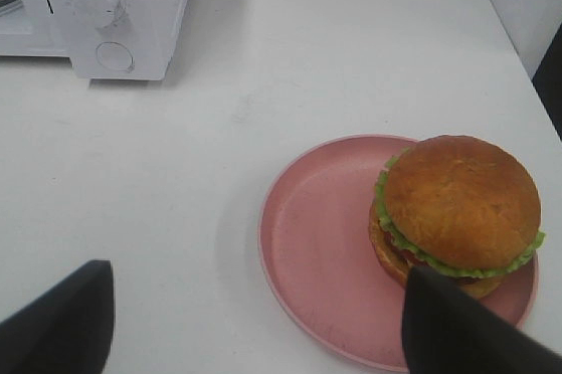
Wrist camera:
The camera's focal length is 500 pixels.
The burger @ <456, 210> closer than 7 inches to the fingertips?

no

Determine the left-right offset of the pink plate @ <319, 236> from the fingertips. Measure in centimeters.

right 5.0 centimeters

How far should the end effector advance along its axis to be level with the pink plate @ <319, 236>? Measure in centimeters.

25.8 centimeters

